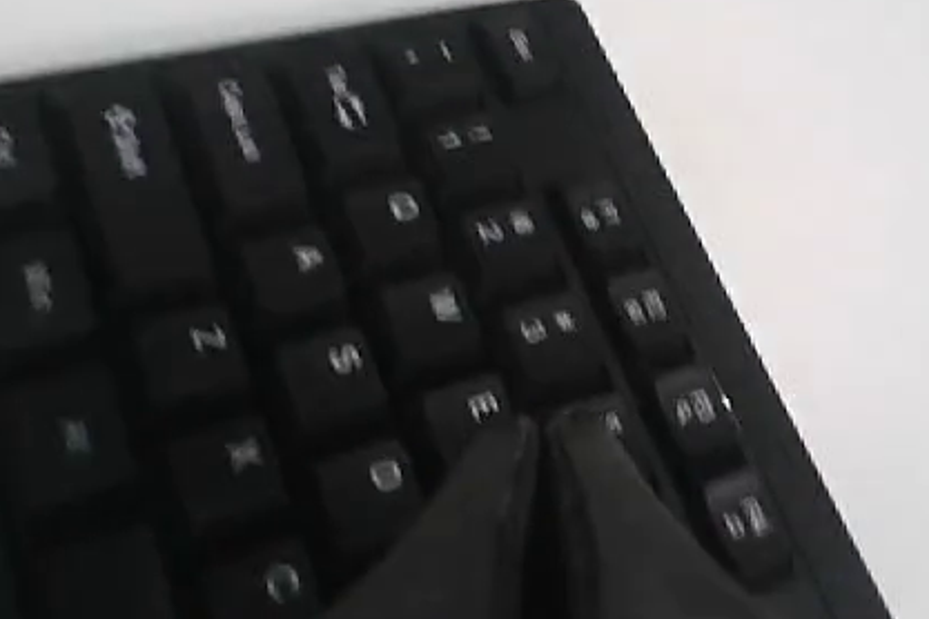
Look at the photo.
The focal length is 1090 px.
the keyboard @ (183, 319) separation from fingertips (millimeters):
78
